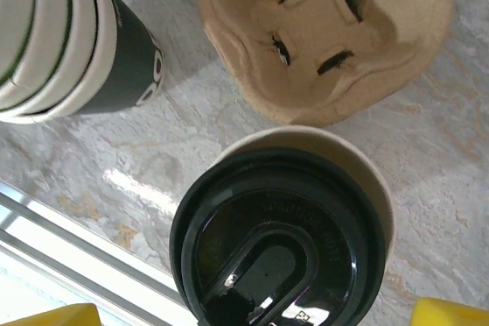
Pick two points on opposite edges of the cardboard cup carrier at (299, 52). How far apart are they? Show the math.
True span ≈ 10.1 cm
Endpoints: (217, 52), (438, 52)
Apparent span = 438 - 217 = 221 px
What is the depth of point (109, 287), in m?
0.286
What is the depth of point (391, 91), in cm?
15.8
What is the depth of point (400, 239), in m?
0.252
